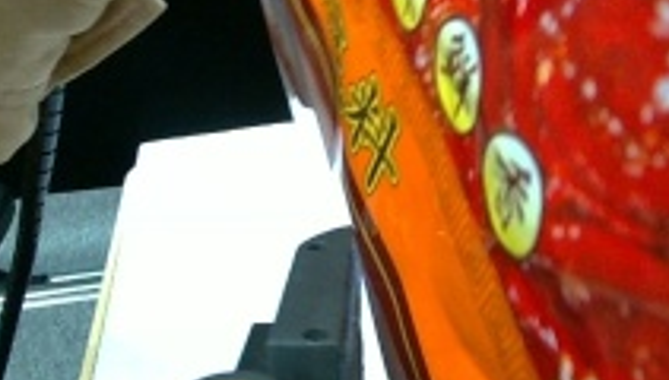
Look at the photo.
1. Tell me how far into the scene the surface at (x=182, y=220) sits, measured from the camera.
The camera is 436 mm from the surface at (x=182, y=220).
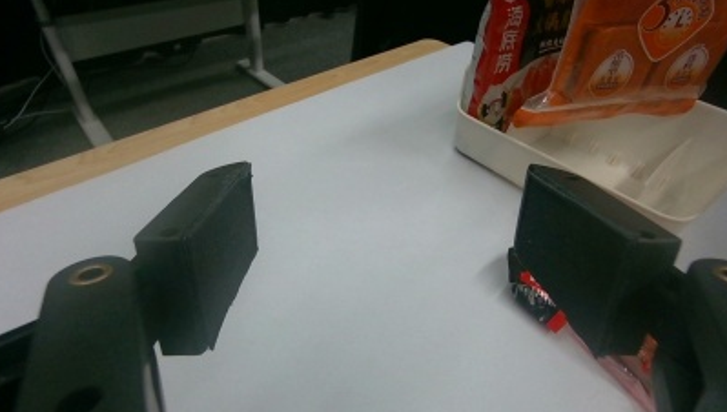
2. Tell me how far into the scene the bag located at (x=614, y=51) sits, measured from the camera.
The camera is 313 mm from the bag located at (x=614, y=51).
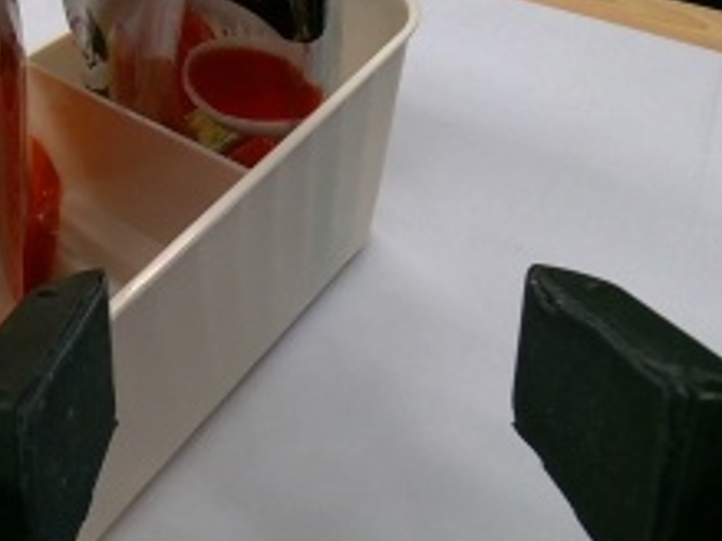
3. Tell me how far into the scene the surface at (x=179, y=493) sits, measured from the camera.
The camera is 202 mm from the surface at (x=179, y=493).
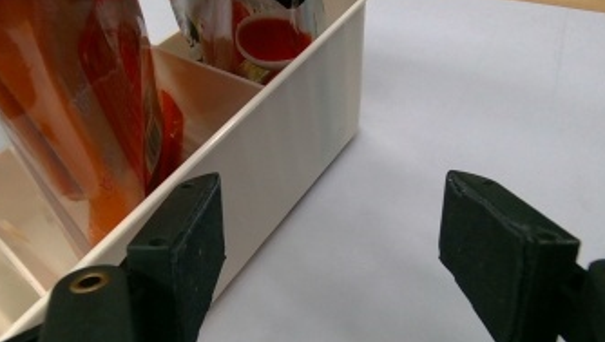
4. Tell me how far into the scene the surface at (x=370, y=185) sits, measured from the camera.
The camera is 225 mm from the surface at (x=370, y=185).
